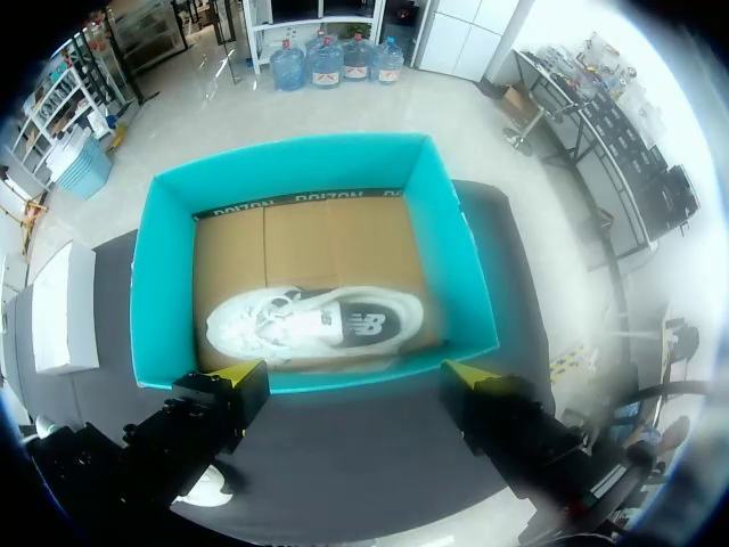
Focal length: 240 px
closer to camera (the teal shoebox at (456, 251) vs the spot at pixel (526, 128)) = The teal shoebox at (456, 251)
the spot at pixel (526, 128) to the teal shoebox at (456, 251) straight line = 229.1 centimetres
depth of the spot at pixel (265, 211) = 39.0 centimetres
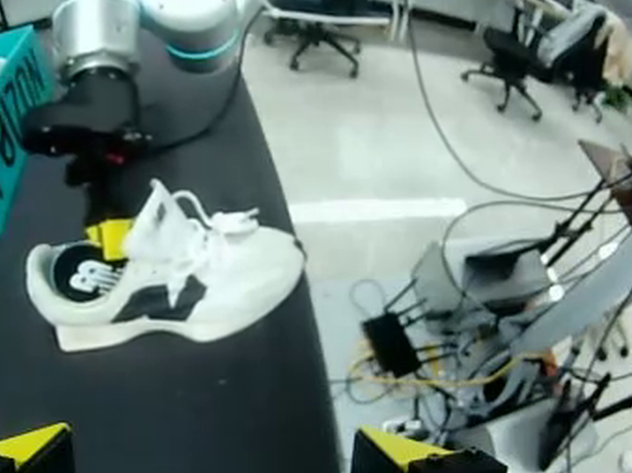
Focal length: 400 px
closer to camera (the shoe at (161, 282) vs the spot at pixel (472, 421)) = The shoe at (161, 282)
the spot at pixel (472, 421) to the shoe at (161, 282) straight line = 101.4 centimetres
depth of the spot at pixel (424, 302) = 114.3 centimetres
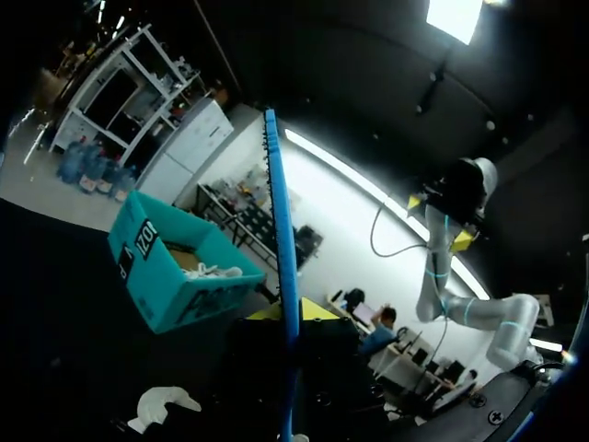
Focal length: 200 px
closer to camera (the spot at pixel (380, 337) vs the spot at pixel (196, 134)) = The spot at pixel (380, 337)
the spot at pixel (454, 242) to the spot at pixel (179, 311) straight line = 45.9 centimetres
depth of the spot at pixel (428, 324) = 259.2 centimetres
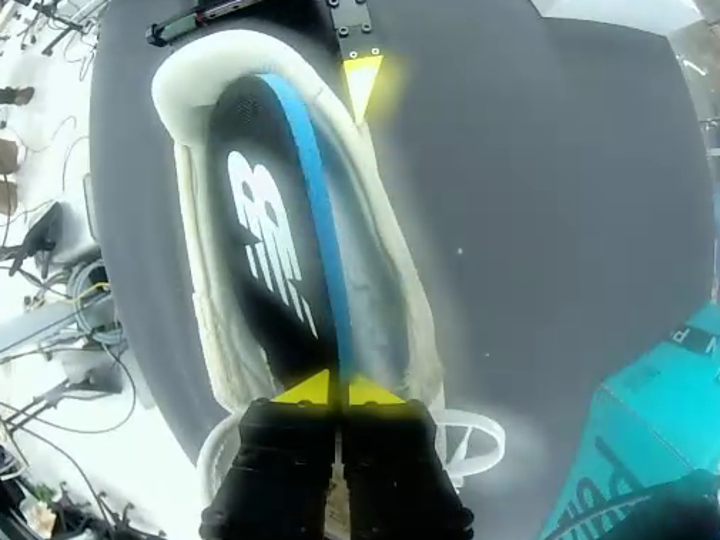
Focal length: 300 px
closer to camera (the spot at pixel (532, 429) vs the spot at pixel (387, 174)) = The spot at pixel (387, 174)
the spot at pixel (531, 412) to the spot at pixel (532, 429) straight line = 2.4 centimetres
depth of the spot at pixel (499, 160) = 17.2 centimetres
